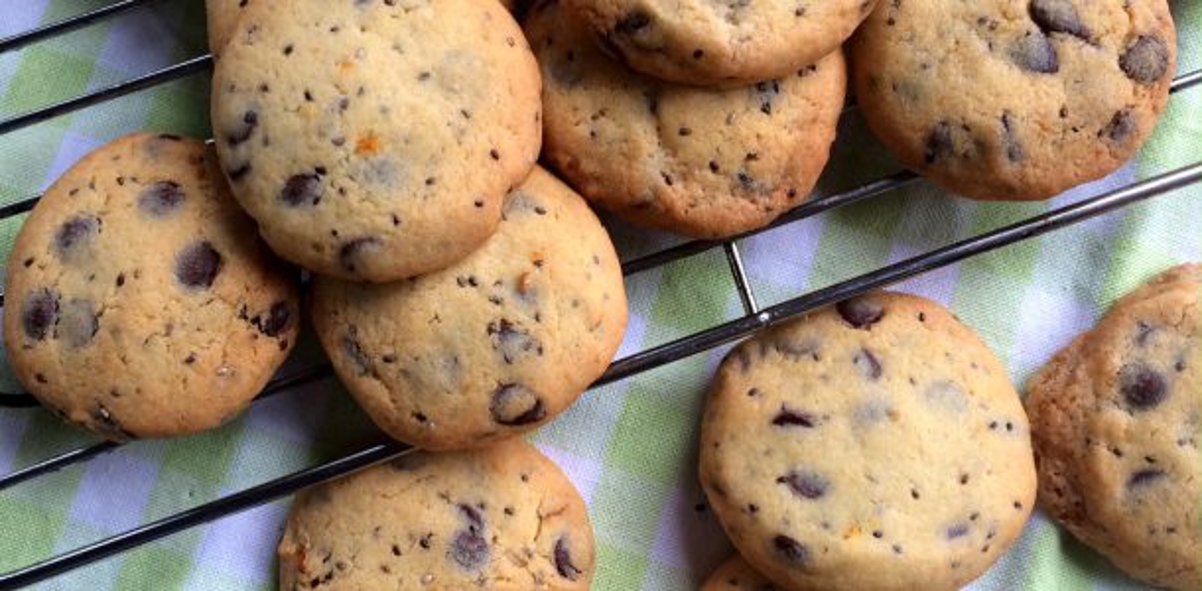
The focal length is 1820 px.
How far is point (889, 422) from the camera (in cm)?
38.1
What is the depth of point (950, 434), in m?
0.381
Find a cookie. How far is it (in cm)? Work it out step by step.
Location: (483, 326)
Endpoints: (353, 393), (617, 262)
Size in the image = √((617 - 353)² + (393 - 262)²) = 295 px
Real size ≈ 5.8 cm
Depth = focal length × real size / size in the image = 1820 × 5.8 / 295 = 35.8 cm
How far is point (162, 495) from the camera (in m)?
0.396
